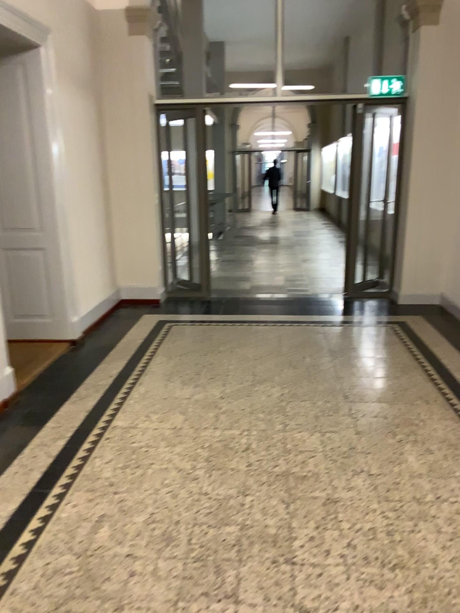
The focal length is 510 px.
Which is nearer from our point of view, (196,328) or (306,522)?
(306,522)

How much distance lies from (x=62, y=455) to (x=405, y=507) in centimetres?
171

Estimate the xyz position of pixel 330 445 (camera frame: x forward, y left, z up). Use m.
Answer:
(2.74, -0.54, -0.76)

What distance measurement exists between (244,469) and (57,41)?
12.1 feet

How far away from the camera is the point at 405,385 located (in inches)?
138

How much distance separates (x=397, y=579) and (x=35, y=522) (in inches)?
58.1

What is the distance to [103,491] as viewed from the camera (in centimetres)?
238

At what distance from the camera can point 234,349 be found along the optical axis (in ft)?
13.8

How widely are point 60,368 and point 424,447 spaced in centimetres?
261

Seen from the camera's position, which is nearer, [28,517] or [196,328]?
[28,517]

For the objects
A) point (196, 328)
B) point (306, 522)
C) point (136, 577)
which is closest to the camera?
point (136, 577)

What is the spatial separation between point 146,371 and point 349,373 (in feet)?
4.94

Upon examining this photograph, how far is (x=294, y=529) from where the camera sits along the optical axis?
83.1 inches

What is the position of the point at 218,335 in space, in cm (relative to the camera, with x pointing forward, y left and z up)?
(459, 12, -28)

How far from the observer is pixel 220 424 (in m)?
2.99

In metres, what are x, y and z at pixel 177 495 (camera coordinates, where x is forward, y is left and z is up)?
(2.34, 0.25, -0.88)

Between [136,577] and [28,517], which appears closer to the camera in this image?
[136,577]

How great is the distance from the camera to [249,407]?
3.20 metres

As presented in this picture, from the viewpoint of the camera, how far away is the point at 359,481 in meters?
2.42

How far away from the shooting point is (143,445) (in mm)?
2770

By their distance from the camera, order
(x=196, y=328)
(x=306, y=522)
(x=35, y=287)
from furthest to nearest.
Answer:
(x=196, y=328) > (x=35, y=287) > (x=306, y=522)

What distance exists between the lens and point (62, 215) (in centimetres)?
417

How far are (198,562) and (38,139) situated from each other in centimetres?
332
